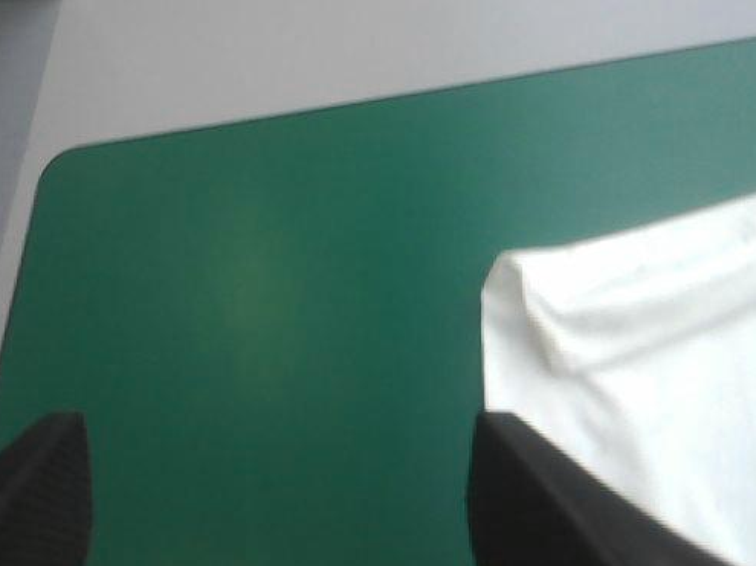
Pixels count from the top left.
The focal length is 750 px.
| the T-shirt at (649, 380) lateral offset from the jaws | 18.3 cm right. |
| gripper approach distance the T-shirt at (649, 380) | 22.6 cm. |
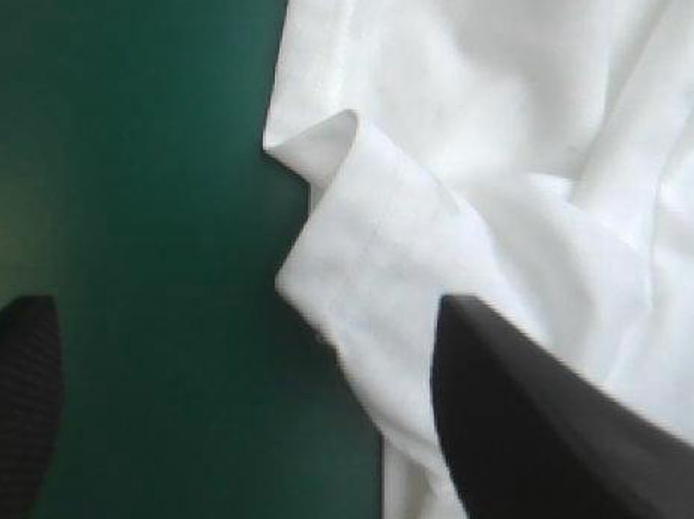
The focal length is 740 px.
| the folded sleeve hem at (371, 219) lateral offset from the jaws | 3.4 cm right. |
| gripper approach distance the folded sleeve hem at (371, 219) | 8.1 cm. |
